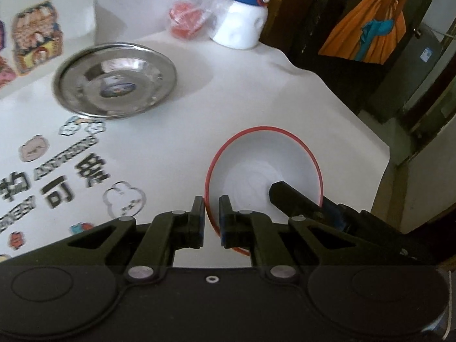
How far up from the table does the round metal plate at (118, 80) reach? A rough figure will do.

3 cm

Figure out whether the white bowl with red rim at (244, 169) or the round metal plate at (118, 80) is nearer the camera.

The white bowl with red rim

